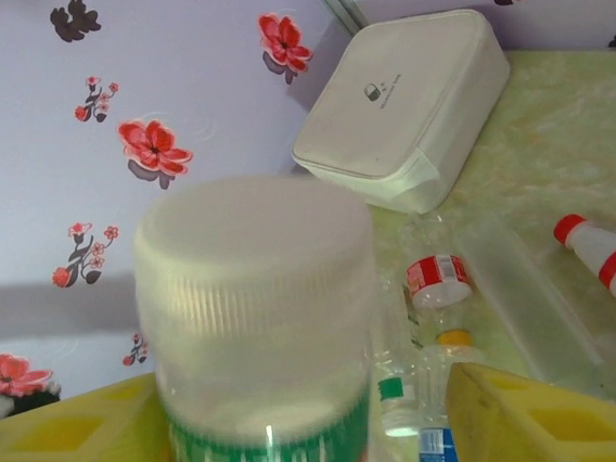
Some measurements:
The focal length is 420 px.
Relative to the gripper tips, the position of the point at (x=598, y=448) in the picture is lower.
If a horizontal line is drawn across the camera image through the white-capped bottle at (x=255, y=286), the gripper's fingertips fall below it.
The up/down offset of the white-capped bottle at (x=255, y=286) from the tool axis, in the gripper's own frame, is 1.5 in up.
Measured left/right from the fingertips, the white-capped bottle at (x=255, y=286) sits 0.4 in left.
